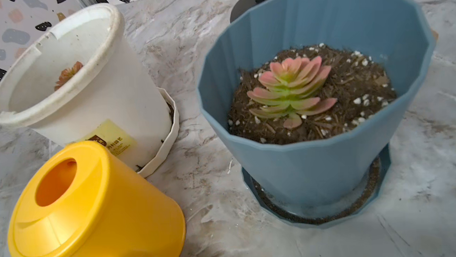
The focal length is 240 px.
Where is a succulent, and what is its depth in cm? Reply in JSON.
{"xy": [294, 79], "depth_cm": 17.5}
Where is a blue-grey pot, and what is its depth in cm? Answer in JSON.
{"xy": [362, 17], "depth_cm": 17.0}
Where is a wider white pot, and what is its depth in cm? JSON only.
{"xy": [110, 107], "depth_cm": 24.7}
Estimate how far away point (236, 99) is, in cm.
21.2
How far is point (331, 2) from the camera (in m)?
0.178
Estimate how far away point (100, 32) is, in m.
0.304
